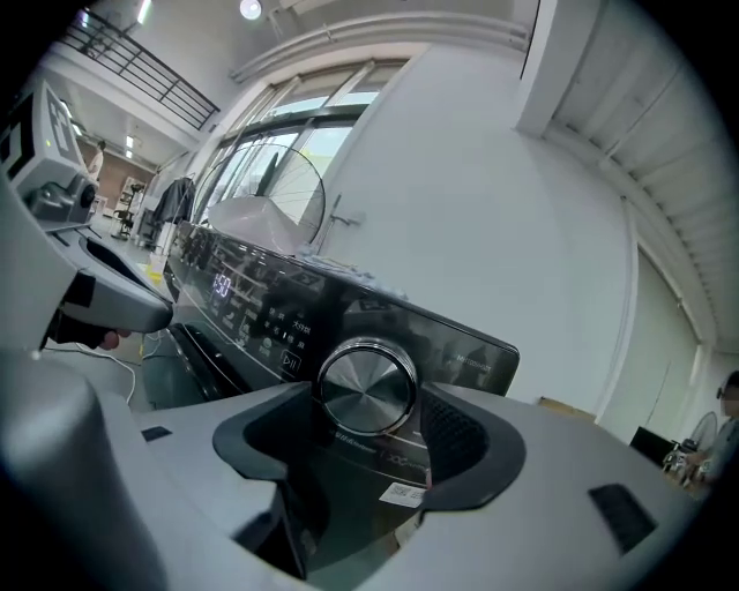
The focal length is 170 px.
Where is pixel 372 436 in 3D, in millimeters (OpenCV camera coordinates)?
(3, 104, 108)

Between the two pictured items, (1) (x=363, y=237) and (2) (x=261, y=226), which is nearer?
(2) (x=261, y=226)

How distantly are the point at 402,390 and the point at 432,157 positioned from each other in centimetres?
123.0

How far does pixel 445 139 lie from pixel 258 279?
4.444 ft

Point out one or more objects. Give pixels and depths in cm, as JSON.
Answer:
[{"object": "silver dial", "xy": [367, 388], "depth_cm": 9.7}]

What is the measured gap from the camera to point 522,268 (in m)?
0.72

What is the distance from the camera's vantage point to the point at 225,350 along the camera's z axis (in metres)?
0.14

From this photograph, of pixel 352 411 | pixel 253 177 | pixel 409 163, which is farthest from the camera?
pixel 253 177

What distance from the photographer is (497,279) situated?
0.75m

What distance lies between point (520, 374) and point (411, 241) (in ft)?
2.94

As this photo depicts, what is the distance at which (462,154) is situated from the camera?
81.8 cm

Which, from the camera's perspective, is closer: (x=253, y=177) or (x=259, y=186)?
(x=259, y=186)

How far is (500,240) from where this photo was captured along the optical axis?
29.64 inches

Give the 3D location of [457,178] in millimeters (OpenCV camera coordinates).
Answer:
(508, -665, 820)

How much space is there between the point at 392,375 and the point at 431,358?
0.106ft

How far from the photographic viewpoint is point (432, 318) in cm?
11.5

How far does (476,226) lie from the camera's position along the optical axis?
78.7 cm

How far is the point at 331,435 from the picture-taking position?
0.370ft
